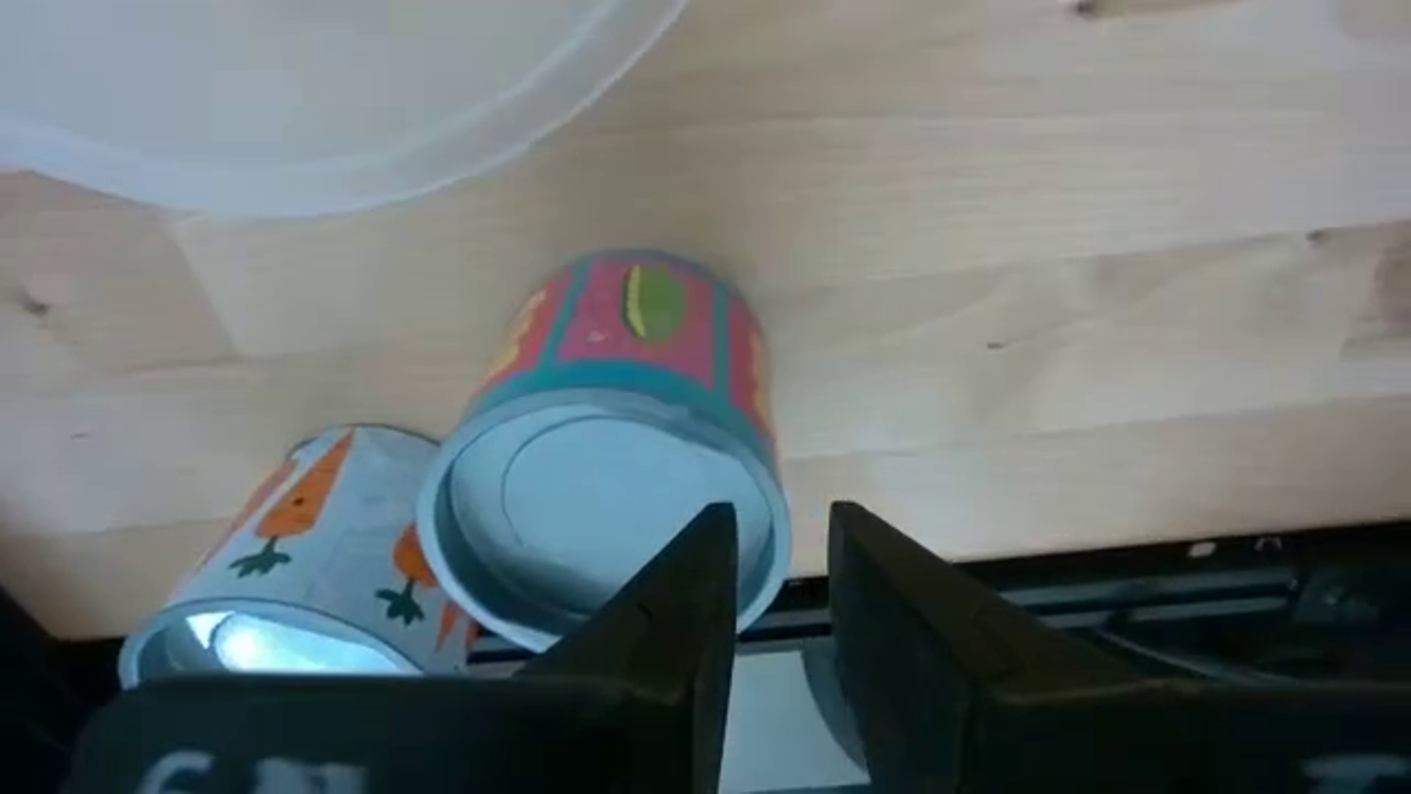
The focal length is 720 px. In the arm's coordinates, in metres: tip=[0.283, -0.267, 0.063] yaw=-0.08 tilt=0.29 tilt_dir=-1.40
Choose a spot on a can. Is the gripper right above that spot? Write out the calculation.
Can: pixel (614, 433)
Going straight down, the gripper lands at: (763, 455)
Offset right in the image ≈ -0.025 m
Offset up in the image ≈ 0.004 m
Image right, in the arm's axes = (cos(yaw), sin(yaw)) = (cos(-0.08), sin(-0.08)) = (0.997, -0.080)
Image up, in the arm's axes = (-sin(yaw), cos(yaw)) = (0.080, 0.997)
Move = offset right * image right + offset up * image up = -0.025 * (0.997, -0.080) + 0.004 * (0.080, 0.997) = (-0.025, 0.006) m
New position = tip + move = (0.283, -0.267) + (-0.025, 0.006) = (0.258, -0.261) m
Length of the move = sqrt((-0.025)^2 + 0.006^2) = 0.026 m
Lined up (within 0.02 m)? 0.026 >= 0.02, so no
